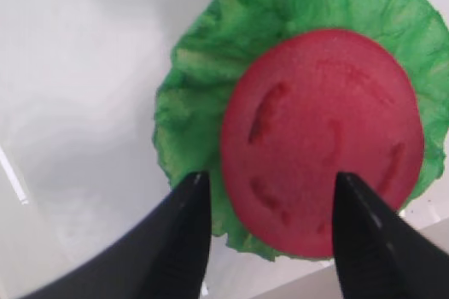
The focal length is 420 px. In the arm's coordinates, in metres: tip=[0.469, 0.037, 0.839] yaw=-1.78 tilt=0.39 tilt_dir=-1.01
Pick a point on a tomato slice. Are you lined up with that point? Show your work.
Tomato slice: pixel (323, 107)
Where the gripper would land: (253, 166)
Gap right in the image ≈ 0.024 m
Gap up in the image ≈ 0.020 m
Image right, in the arm's axes = (cos(yaw), sin(yaw)) = (cos(-1.78), sin(-1.78)) = (-0.208, -0.978)
Image up, in the arm's axes = (-sin(yaw), cos(yaw)) = (0.978, -0.208)
Move = gap right * image right + gap up * image up = 0.024 * (-0.208, -0.978) + 0.020 * (0.978, -0.208) = (0.015, -0.028) m
Goal = tip + move = (0.469, 0.037) + (0.015, -0.028) = (0.484, 0.009) m
Length of the move = sqrt(0.015^2 + (-0.028)^2) = 0.032 m
Lined up (within 0.02 m)? 0.032 >= 0.02, so no
